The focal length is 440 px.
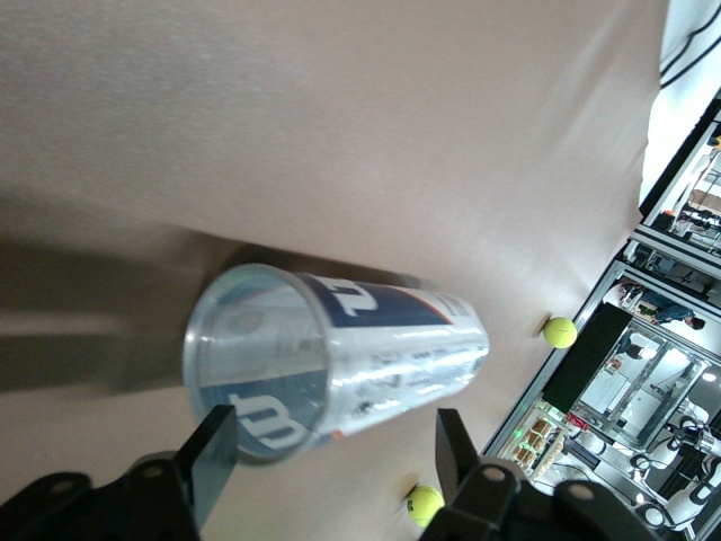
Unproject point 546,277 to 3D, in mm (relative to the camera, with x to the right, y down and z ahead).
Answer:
(295, 4, 702)

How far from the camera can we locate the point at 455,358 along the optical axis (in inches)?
9.66

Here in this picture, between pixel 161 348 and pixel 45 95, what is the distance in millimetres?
101

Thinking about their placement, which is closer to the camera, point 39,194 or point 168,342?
point 39,194

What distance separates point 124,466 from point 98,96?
15.8 cm

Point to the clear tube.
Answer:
(339,361)

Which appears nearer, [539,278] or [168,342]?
[168,342]

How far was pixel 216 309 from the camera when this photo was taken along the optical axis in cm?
17.8

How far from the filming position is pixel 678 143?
3.536 feet

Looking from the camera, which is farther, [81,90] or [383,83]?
[383,83]

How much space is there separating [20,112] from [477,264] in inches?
14.30

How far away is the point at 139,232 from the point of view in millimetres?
141

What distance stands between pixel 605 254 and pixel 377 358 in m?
1.12

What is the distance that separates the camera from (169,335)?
17.4 cm

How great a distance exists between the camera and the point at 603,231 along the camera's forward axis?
0.89 metres

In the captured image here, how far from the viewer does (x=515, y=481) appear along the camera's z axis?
0.11 meters

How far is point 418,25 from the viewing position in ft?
0.62

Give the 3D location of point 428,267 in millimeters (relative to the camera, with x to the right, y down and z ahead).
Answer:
(49, -6, 333)
